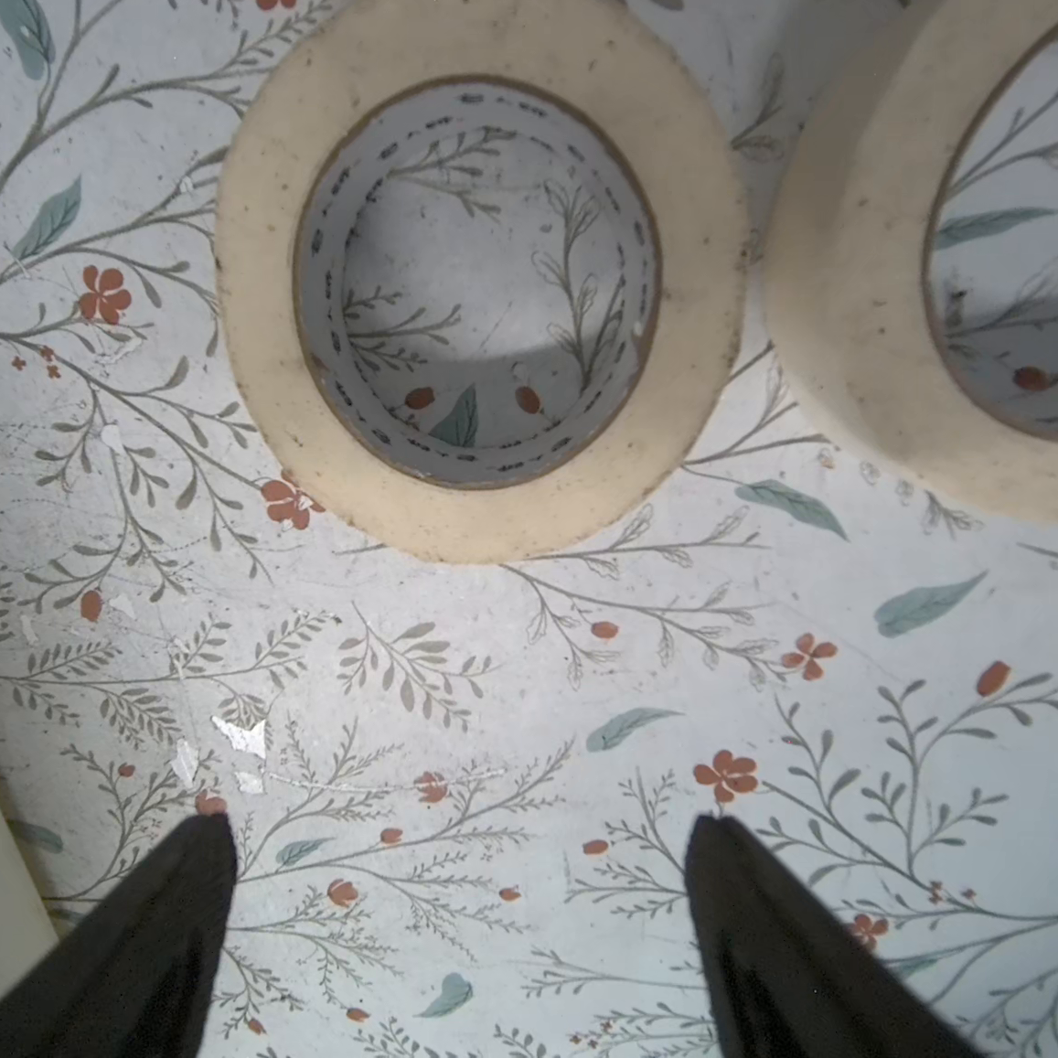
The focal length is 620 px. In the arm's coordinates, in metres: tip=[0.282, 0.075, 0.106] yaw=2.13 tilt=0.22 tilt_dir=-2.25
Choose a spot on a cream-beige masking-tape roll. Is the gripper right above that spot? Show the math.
Cream-beige masking-tape roll: pixel (484, 221)
Where the gripper would land: (494, 587)
Offset right in the picture ≈ -0.004 m
Offset up in the picture ≈ 0.099 m
Picture right, in the arm's axes = (cos(yaw), sin(yaw)) = (cos(2.13), sin(2.13)) = (-0.531, 0.848)
Picture up, in the arm's axes = (-sin(yaw), cos(yaw)) = (-0.848, -0.531)
Move = offset right × picture right + offset up × picture up = -0.004 × (-0.531, 0.848) + 0.099 × (-0.848, -0.531) = (-0.082, -0.056) m
New position = tip + move = (0.282, 0.075) + (-0.082, -0.056) = (0.200, 0.019) m
Length of the move = √((-0.082)² + (-0.056)²) = 0.099 m
Lined up (within 0.02 m)? 0.099 ≥ 0.02, so no
